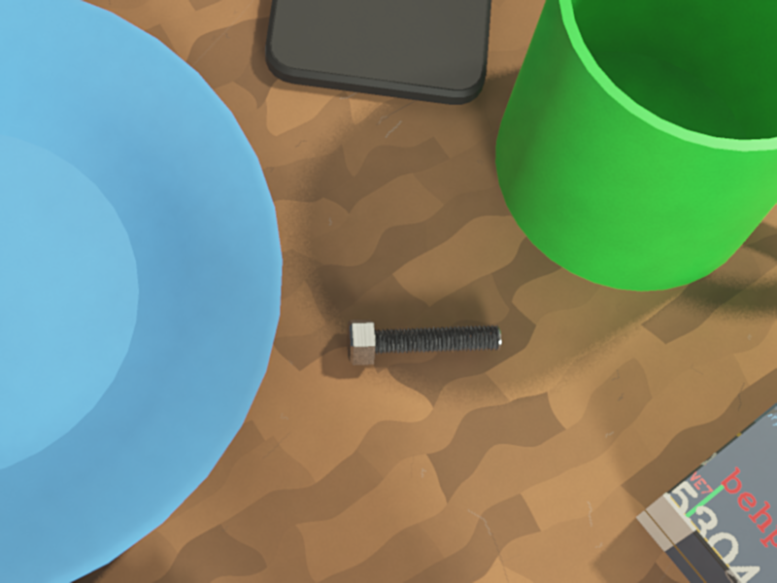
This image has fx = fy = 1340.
How much distance separates the camera from the point at (22, 346)?
=> 0.393 metres
The bolt at (416, 340) is less than 0.2 metres from camera, true? Return a boolean.
=> false
Estimate how far from the lens the point at (49, 417) is.
=> 0.386 metres
Say how far the point at (600, 22) is from the bolt at (416, 340).
=> 0.123 metres
How far off is the point at (52, 224) from whoever took this picture?
=> 0.408 metres
Out of the point at (91, 483) and the point at (600, 22), which is closer in?
=> the point at (91, 483)
